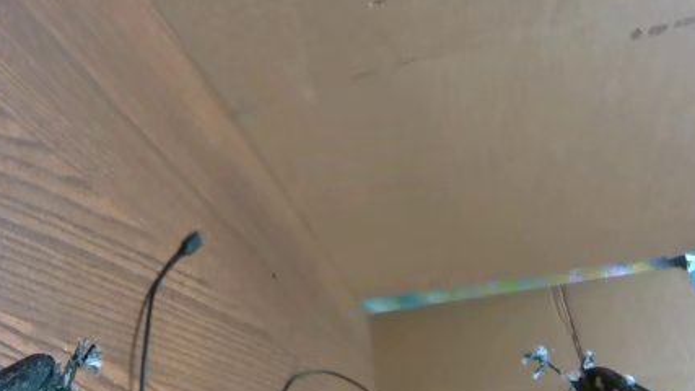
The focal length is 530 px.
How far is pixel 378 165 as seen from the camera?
2.732 feet

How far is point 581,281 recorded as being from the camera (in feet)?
3.974

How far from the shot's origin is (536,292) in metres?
1.227

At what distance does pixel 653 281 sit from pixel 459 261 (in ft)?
1.417

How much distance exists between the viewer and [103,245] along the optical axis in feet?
1.284

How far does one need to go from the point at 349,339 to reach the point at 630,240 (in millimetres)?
599

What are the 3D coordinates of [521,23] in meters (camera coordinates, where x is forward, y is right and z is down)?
(0.630, 0.204, -0.201)

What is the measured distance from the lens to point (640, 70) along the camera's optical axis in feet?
2.300

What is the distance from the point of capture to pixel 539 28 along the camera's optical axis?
2.088 feet

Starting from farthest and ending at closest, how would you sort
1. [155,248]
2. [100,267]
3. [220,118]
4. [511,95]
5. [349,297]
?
[349,297] > [511,95] > [220,118] > [155,248] > [100,267]

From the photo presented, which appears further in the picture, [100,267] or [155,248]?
[155,248]

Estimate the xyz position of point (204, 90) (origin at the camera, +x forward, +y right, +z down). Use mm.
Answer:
(635, -174, -127)

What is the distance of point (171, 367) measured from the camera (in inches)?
17.56

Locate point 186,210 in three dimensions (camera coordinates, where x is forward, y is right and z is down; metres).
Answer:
(0.530, -0.164, 0.016)

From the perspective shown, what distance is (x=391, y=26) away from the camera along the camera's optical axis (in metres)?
0.620

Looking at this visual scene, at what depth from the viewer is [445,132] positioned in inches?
30.74

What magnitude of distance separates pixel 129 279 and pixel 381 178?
20.15 inches

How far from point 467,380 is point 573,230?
1.307 ft

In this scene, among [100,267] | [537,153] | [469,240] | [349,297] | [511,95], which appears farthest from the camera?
[349,297]

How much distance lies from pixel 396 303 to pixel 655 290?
560 mm

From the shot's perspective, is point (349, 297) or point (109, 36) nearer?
point (109, 36)

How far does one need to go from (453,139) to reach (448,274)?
0.459 m
